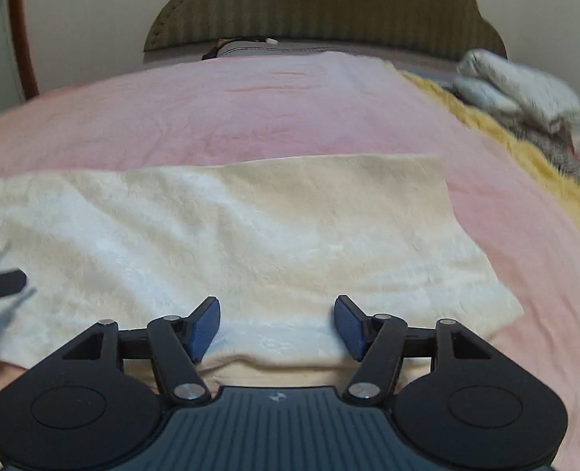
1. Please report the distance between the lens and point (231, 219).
Point (231, 219) sits about 20.5 centimeters away.
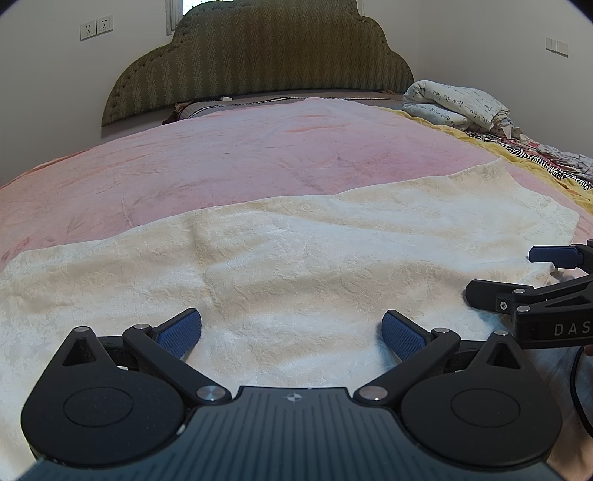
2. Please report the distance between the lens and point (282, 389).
Point (282, 389) sits about 6.2 centimeters away.
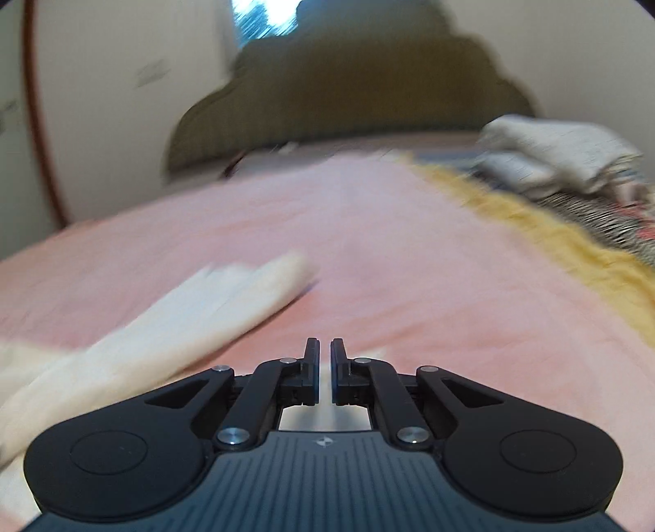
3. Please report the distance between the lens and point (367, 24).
Point (367, 24) sits about 109.4 centimeters away.
